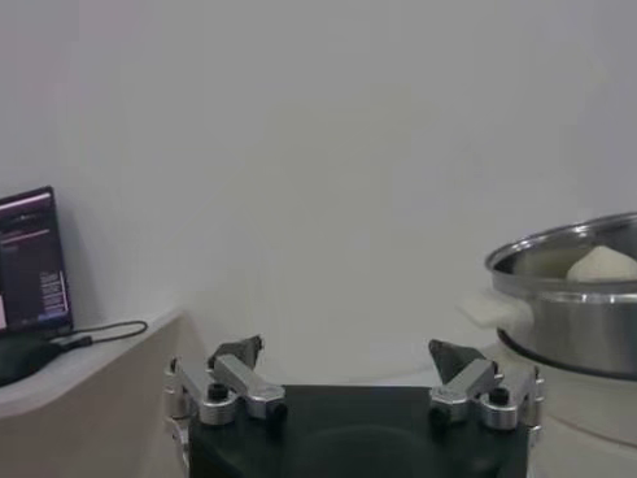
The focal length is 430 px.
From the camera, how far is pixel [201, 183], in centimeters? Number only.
73.2
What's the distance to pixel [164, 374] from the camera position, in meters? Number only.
0.770
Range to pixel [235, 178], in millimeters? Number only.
726
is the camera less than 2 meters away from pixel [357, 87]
Yes
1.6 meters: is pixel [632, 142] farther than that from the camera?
No
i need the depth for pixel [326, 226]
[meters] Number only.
0.717
